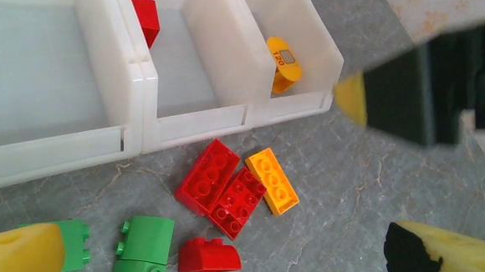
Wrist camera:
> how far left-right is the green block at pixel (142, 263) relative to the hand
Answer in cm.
left 5.5 cm
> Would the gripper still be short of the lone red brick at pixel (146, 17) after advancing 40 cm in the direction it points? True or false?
false
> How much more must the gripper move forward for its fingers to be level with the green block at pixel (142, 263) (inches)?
3.6 in
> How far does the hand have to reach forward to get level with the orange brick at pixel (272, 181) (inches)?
8.2 in
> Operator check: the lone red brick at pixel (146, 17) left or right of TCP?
left
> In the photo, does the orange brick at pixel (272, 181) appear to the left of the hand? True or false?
false
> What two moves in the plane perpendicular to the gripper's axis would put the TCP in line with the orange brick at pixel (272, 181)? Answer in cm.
right 5.2 cm; down 13.4 cm
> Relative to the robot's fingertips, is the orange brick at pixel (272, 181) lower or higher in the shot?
higher
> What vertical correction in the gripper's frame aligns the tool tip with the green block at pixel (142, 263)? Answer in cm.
down 12.0 cm
